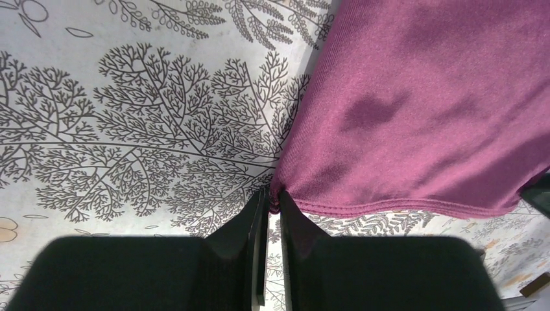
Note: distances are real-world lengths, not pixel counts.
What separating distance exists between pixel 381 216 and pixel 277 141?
118mm

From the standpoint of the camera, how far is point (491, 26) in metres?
0.131

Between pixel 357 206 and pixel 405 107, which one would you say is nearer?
pixel 405 107

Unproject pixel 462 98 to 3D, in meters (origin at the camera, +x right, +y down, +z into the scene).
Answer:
(0.104, -0.034, 0.155)

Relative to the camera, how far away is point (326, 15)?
0.106 meters

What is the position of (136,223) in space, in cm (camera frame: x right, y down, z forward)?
(-6.8, 3.2, 13.4)

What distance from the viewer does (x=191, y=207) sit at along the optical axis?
140 millimetres

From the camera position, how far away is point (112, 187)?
0.119m

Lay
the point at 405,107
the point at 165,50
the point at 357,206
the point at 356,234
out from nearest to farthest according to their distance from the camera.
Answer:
the point at 165,50
the point at 405,107
the point at 357,206
the point at 356,234

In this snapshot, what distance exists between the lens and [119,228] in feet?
0.434

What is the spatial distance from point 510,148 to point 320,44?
18.1 cm

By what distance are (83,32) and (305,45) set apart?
7.5 centimetres

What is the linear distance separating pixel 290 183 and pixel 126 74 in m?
0.089

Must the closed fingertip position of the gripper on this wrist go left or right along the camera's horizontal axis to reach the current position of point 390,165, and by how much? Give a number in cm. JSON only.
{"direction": "right", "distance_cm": 7.1}

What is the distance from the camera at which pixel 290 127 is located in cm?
13.2

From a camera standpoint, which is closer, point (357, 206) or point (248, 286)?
point (248, 286)

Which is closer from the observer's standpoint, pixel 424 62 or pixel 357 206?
pixel 424 62

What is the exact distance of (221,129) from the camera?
120mm

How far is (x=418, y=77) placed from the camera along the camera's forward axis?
0.136 m

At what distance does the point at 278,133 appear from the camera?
5.16 inches

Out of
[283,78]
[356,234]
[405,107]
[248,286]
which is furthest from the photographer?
[356,234]

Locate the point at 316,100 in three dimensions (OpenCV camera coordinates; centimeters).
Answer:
(1.7, -2.6, 12.2)

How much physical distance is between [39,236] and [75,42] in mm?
88

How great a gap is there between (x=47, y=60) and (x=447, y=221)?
293 millimetres

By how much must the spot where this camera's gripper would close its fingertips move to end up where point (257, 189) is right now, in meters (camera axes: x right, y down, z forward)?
(-0.008, -0.002, -0.002)

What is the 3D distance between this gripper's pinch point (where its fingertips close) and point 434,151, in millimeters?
107

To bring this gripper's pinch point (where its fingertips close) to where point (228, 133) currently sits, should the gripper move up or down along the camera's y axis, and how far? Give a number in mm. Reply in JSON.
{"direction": "up", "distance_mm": 30}
